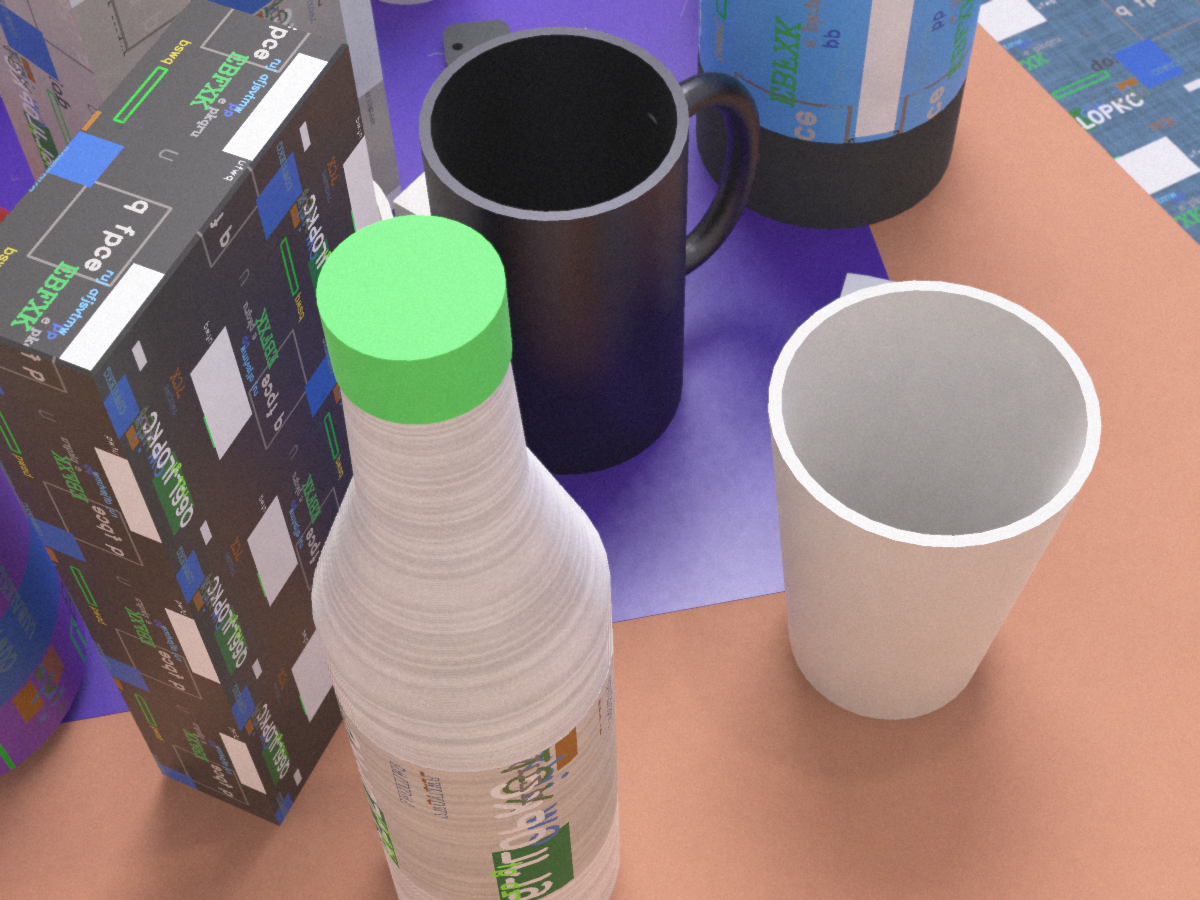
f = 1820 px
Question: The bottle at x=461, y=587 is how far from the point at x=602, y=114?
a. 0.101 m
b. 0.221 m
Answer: b

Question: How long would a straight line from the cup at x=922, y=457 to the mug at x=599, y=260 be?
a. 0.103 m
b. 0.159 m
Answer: a

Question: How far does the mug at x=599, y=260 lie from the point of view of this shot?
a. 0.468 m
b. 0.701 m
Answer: a

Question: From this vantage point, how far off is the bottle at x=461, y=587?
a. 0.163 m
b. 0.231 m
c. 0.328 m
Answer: c

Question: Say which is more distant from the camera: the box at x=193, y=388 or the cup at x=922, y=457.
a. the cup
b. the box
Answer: a

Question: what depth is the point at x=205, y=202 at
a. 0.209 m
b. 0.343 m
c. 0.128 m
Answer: b

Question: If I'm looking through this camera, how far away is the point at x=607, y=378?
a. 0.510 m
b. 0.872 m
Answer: a

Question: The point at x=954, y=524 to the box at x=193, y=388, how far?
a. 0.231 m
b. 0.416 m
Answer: a

